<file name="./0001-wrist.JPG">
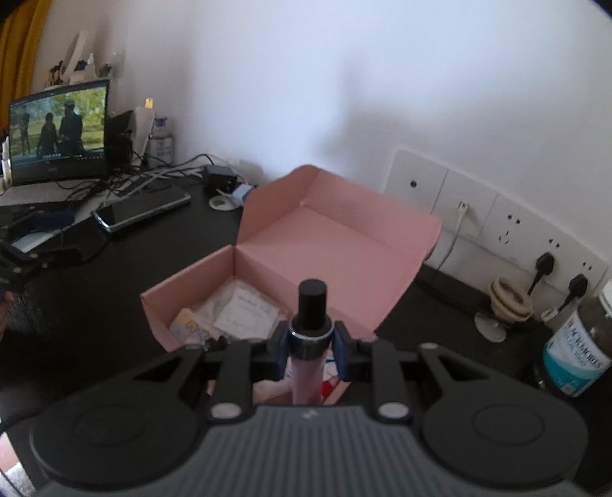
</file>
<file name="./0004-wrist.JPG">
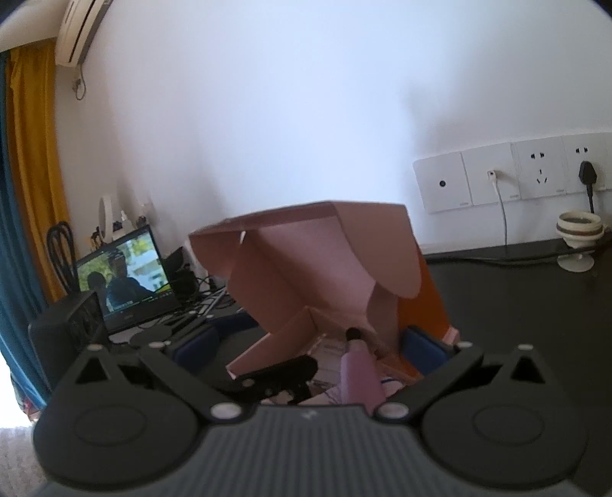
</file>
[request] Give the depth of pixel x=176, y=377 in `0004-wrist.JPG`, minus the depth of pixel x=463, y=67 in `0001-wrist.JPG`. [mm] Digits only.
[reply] -225
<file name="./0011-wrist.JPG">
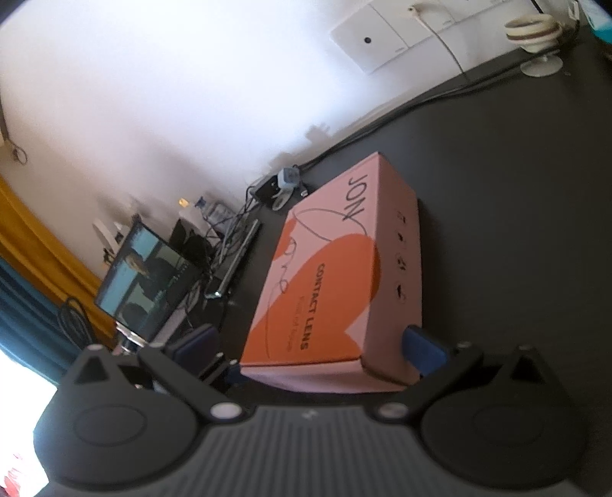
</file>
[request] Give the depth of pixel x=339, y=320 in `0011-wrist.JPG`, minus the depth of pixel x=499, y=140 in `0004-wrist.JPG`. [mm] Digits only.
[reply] -196
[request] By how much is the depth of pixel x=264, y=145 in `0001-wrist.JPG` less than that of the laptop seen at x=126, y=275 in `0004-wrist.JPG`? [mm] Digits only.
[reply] 145
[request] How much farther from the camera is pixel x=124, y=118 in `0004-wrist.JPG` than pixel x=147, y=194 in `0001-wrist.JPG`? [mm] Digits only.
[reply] 412
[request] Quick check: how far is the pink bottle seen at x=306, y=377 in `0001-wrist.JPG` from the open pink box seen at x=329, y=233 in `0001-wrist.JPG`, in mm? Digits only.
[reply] 212
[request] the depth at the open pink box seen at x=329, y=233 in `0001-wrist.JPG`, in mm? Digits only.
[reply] 320
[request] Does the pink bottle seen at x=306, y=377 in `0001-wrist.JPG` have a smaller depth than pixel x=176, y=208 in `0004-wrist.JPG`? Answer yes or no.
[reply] Yes
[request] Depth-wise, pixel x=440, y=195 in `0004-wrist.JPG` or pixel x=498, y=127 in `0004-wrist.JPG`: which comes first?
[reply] pixel x=498, y=127 in `0004-wrist.JPG`
